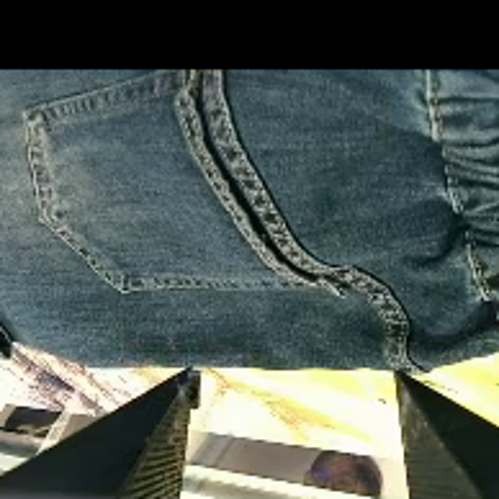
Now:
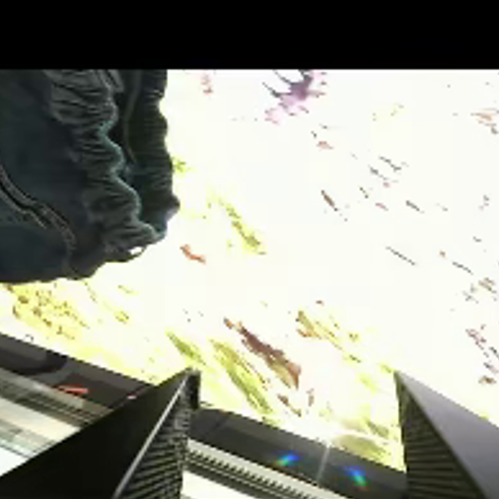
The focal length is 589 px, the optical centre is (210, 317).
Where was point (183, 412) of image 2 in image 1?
on the gripper
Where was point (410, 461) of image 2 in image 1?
on the gripper
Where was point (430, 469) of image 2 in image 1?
on the gripper
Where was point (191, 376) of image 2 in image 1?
on the gripper
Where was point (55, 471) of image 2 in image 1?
on the gripper
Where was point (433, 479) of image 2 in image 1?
on the gripper
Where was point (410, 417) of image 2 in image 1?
on the gripper
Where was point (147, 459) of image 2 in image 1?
on the gripper
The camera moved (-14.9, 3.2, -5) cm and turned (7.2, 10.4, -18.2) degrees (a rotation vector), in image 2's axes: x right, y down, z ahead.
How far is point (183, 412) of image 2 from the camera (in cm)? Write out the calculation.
In image 1: it moves with the camera, so can't triangulate
Estimated depth ≈ 15.1 cm
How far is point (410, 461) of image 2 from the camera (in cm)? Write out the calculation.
In image 1: it moves with the camera, so can't triangulate
Estimated depth ≈ 14.8 cm
